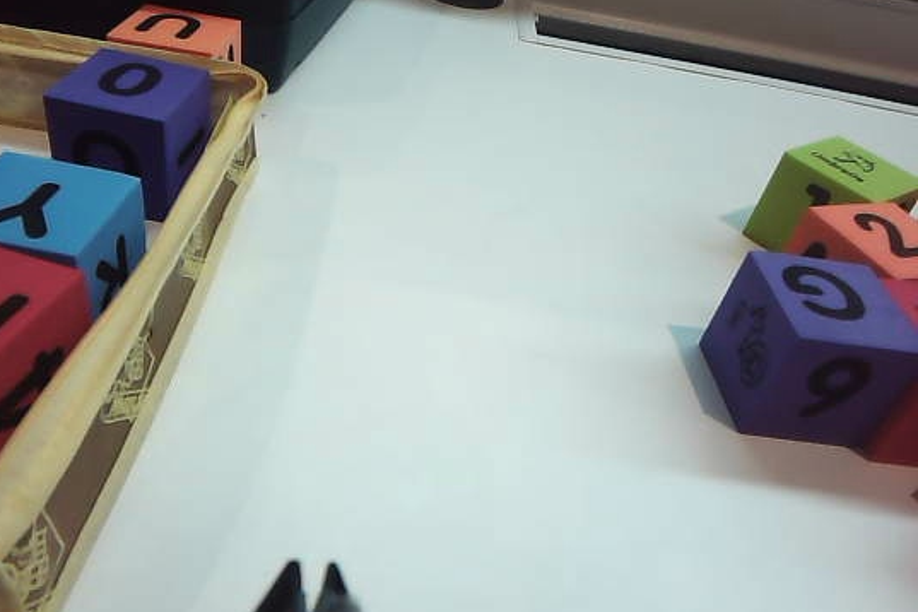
Image-space vertical direction needed to move the green block at [833, 170] onto the orange block at [159, 28]: up or down? up
To bring the green block at [833, 170] to the orange block at [159, 28], should the robot move it toward the left or the right side of the image? left
